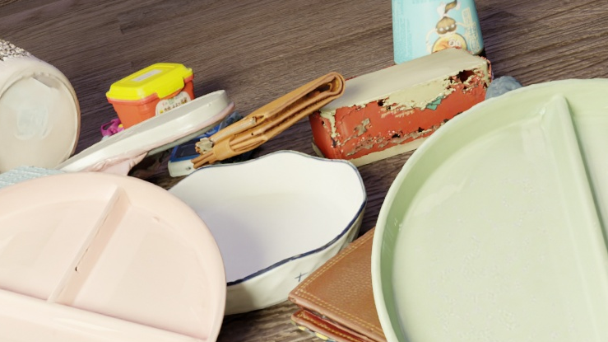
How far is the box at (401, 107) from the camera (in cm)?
72.3
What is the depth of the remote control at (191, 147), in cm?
83.2
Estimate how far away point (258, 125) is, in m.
0.671
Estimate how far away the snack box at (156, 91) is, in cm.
89.1
